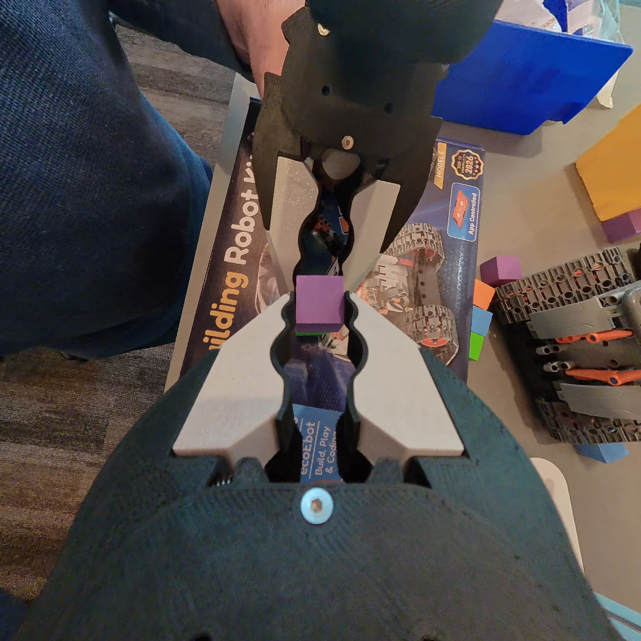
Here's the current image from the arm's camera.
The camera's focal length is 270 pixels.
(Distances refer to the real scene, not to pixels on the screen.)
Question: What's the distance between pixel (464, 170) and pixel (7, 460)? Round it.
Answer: 190 cm.

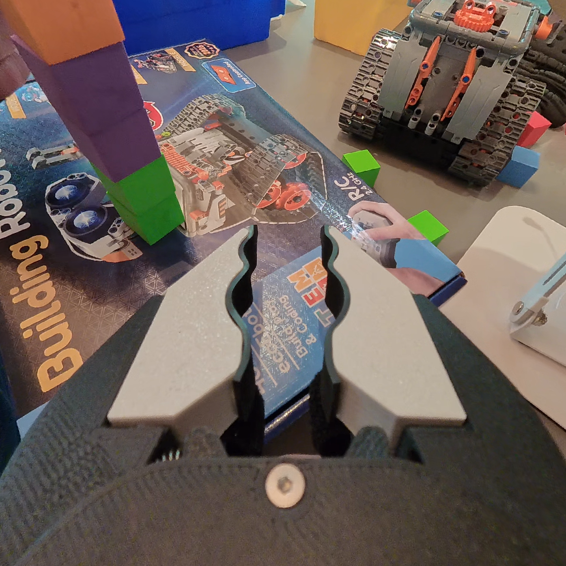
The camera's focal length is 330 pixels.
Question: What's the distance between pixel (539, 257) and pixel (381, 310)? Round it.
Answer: 26 cm.

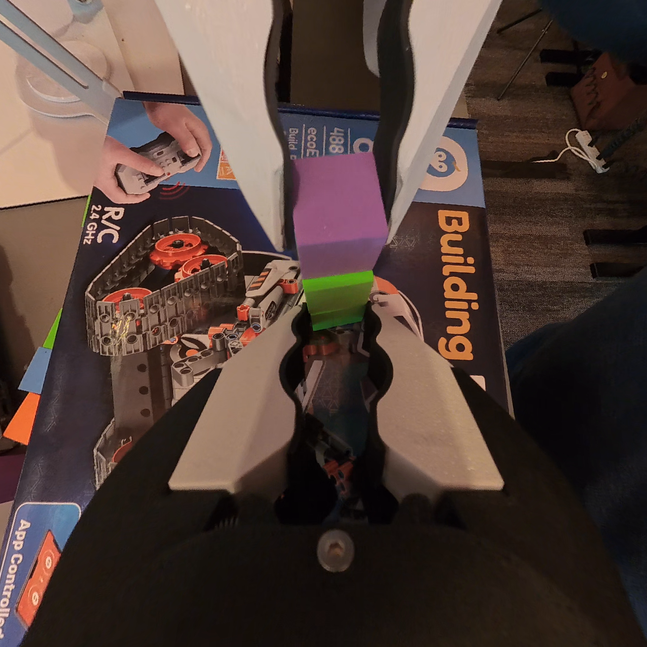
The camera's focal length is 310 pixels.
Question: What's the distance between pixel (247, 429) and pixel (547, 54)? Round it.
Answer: 276 cm.

